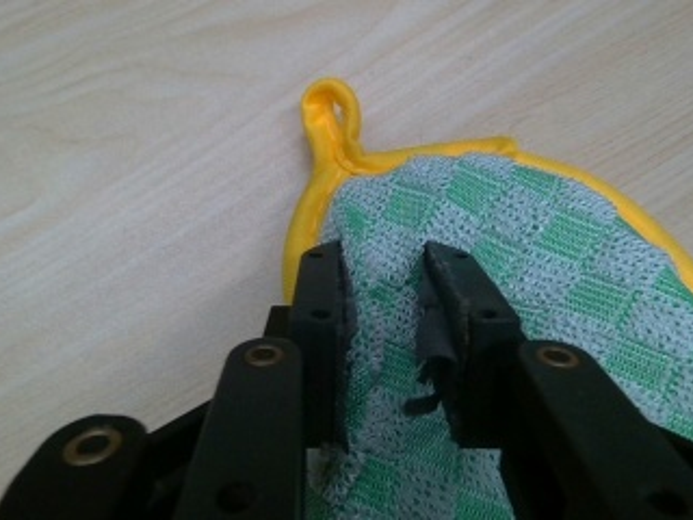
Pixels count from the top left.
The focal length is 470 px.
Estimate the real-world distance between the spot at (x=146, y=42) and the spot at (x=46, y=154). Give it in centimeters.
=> It comes to 4.7cm.
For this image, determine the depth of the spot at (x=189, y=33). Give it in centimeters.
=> 15.0cm from the camera.
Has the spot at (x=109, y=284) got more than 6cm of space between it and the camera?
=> Yes
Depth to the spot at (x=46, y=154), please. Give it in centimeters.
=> It's roughly 13.7cm from the lens.
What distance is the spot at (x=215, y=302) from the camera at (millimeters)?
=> About 128mm.
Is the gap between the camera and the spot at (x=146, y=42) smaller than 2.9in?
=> No
